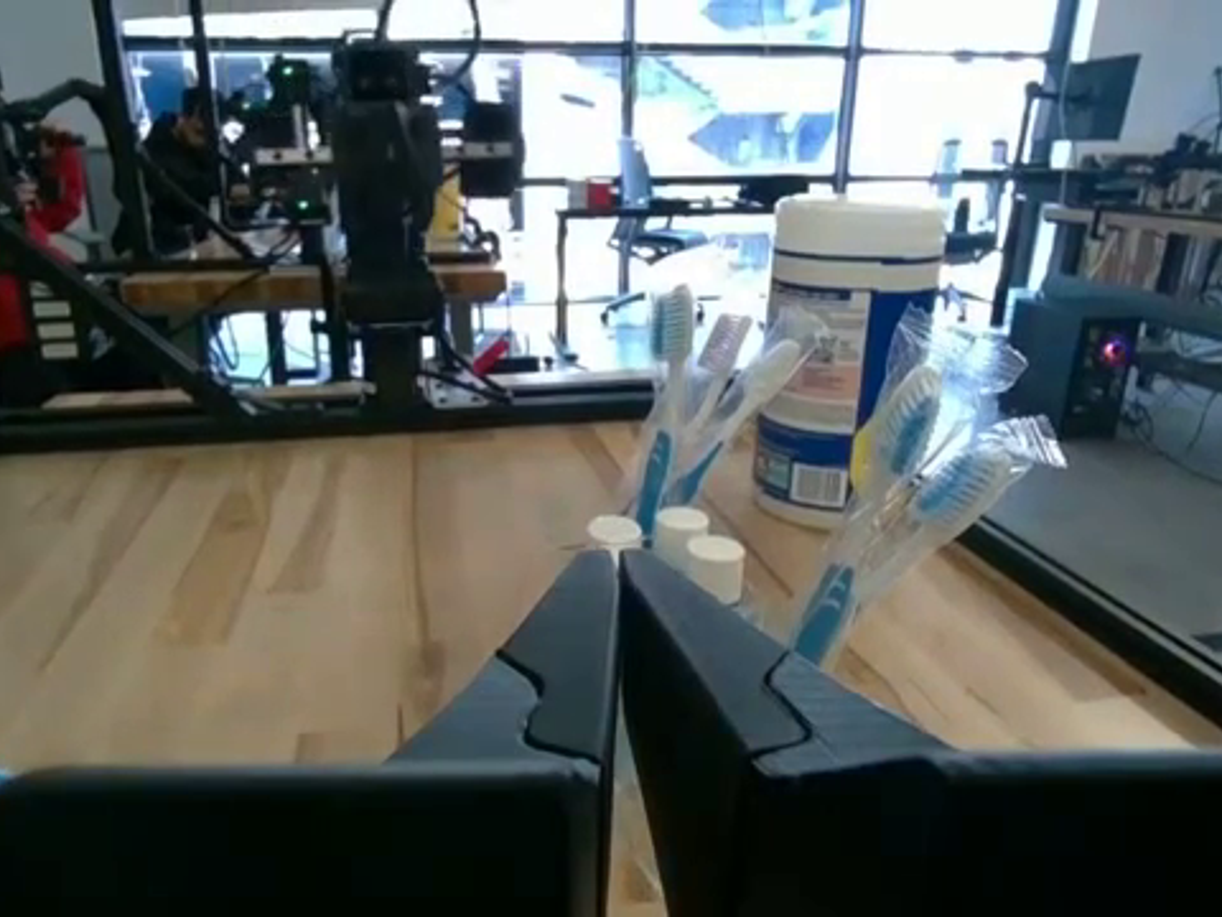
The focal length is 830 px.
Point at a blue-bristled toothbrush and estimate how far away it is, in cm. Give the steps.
Pixel: (767, 378)
Edges: (675, 489), (793, 342)
Size in the image = sqrt((793 - 675)^2 + (489 - 342)^2) = 189 px
True size ≈ 8.1 cm
Distance from the camera = focal length * true size / size in the image = 830 * 8.1 / 189 = 35.6 cm
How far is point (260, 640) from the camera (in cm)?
44.3
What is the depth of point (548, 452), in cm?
71.1
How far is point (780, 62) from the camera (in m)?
4.501
